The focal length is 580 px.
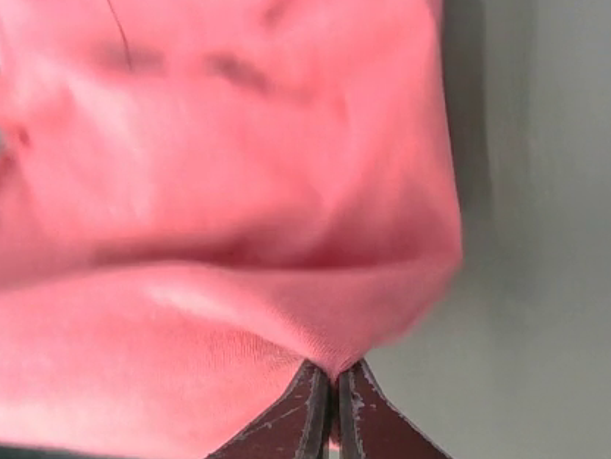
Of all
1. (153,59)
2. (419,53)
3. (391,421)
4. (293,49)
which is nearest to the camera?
(391,421)

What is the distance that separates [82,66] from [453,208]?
170mm

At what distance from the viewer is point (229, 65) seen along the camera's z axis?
8.66 inches

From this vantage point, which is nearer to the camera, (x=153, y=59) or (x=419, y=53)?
(x=419, y=53)

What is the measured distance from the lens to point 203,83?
219 mm

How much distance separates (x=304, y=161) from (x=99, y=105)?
9.8 centimetres

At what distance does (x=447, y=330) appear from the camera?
0.223 meters

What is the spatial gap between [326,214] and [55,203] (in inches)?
5.31

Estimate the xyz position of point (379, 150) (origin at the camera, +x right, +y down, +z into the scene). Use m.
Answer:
(0.025, -0.025, 0.190)

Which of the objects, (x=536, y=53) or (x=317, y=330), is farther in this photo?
(x=536, y=53)

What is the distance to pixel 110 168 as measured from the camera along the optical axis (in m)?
0.245

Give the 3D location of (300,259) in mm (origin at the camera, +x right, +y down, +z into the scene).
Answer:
(-1, 11, 202)

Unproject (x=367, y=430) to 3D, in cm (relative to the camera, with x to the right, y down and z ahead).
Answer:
(1.0, 3.2, 8.9)

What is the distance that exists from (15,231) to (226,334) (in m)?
0.163

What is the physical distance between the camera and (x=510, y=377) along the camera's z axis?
21.2cm

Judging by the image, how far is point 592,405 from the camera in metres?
0.197

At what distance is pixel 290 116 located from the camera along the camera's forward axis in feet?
0.676

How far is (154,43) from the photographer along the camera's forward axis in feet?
0.816

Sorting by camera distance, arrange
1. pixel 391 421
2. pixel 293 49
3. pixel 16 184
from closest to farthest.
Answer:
pixel 391 421 < pixel 293 49 < pixel 16 184

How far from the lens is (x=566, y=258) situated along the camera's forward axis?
0.645 feet

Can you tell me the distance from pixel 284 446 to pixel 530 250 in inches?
5.86
